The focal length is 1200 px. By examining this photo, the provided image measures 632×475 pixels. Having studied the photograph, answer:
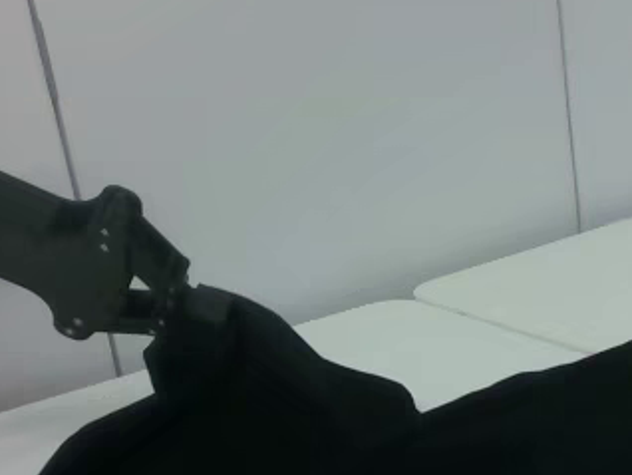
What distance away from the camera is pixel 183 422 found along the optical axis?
1.875 feet

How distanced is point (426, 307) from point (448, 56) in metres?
0.19

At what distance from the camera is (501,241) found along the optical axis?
0.93 metres

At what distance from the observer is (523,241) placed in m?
0.94

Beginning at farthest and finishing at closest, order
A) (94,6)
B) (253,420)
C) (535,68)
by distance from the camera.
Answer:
1. (535,68)
2. (94,6)
3. (253,420)

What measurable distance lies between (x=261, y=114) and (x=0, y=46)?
17.2 centimetres

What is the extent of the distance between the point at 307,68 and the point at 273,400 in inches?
12.97

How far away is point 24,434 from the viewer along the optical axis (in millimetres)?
706

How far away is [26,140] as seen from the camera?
2.497 feet

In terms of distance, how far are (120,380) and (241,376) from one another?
22.9cm

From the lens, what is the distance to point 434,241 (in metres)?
0.90

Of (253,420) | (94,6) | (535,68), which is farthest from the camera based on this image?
(535,68)

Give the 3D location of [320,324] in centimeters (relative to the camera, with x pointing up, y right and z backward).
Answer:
(-6.0, 0.3, -83.0)

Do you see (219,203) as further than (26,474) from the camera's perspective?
Yes

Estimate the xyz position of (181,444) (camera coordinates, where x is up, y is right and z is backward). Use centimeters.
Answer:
(-9.8, -6.3, -56.7)

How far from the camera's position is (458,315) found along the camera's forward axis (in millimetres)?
797

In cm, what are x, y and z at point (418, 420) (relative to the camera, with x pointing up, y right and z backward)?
(-9.2, 5.1, -59.8)

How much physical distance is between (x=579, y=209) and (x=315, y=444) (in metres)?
0.46

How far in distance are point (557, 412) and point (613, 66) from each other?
1.428 feet

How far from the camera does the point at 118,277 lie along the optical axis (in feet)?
1.83

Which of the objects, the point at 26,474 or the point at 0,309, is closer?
the point at 26,474

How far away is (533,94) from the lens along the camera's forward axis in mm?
919
